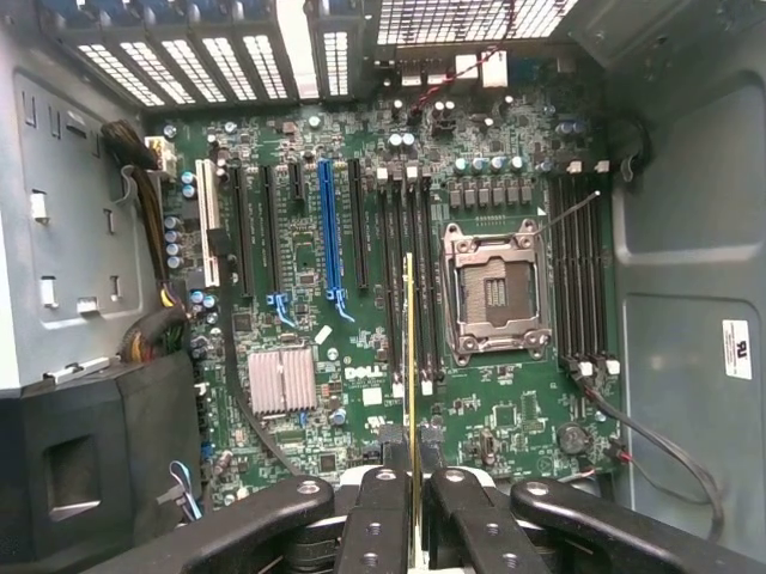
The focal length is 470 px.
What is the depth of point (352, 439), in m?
0.341
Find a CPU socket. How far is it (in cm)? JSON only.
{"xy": [496, 278], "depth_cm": 34.1}
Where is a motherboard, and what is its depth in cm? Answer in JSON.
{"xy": [474, 182], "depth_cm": 34.0}
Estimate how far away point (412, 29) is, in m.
0.282
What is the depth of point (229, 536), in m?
0.082
